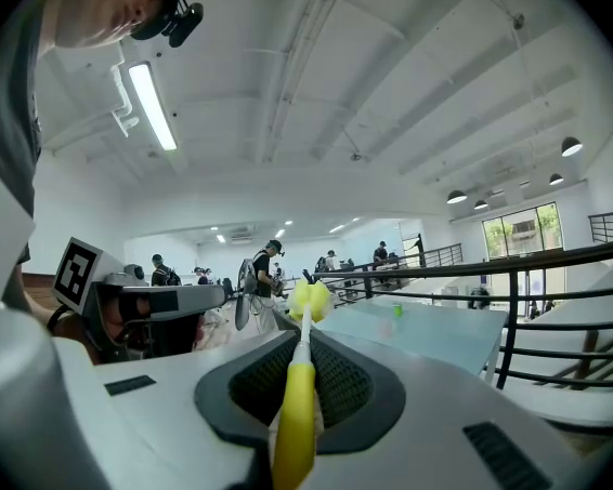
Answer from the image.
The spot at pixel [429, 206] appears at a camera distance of 5.02 metres.
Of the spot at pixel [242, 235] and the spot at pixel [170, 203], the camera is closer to the spot at pixel [170, 203].
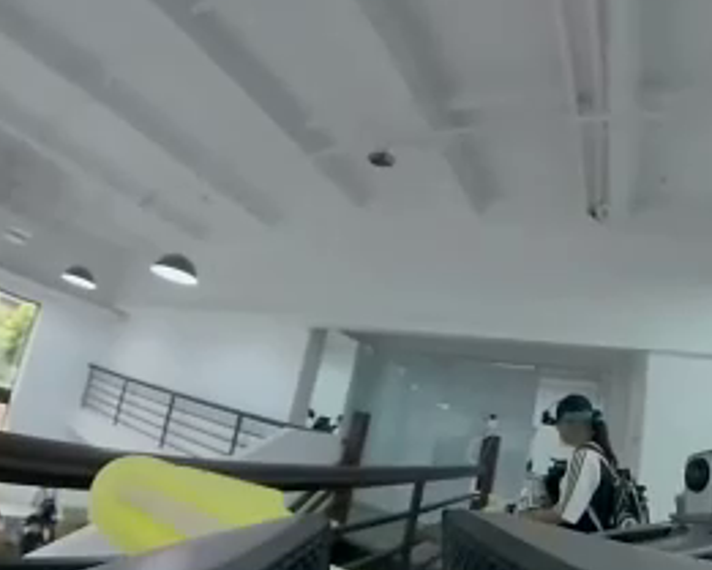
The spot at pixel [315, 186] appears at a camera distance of 4.68 metres.
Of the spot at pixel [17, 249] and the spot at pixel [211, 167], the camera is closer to the spot at pixel [211, 167].
